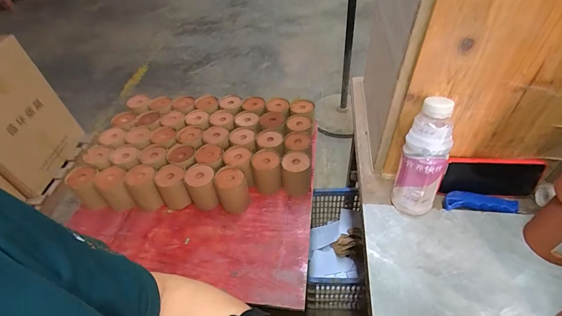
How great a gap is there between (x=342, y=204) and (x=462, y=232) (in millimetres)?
662

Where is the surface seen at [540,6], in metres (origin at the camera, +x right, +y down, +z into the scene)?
(0.298, -0.174, 0.336)

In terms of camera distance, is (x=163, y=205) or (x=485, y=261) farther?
(x=163, y=205)

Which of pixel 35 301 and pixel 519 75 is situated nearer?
pixel 35 301

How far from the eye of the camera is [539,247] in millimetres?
439

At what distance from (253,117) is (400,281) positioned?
0.68 m

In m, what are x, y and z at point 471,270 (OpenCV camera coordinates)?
(0.286, 0.169, 0.440)

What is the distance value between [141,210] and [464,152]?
81.5 centimetres

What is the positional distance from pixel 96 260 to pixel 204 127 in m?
0.75

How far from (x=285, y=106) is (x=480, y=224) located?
0.68m

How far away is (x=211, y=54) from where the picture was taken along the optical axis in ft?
8.27

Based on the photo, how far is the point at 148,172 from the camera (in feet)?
2.69

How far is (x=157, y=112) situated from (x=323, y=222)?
2.529 feet

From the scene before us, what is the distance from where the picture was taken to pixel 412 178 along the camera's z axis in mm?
471

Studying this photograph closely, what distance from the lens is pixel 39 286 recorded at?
0.533ft

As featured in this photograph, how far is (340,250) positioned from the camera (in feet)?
3.63

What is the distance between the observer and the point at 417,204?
49.1cm

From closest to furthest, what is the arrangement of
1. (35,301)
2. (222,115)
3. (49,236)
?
(35,301) → (49,236) → (222,115)

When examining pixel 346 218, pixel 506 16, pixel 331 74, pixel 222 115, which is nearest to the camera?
pixel 506 16

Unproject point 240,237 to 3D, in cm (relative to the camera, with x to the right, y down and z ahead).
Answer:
(-10.8, 21.1, 77.7)

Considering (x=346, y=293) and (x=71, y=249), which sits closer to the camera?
(x=71, y=249)

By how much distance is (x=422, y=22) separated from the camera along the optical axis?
37.6cm

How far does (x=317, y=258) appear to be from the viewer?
1.14 m
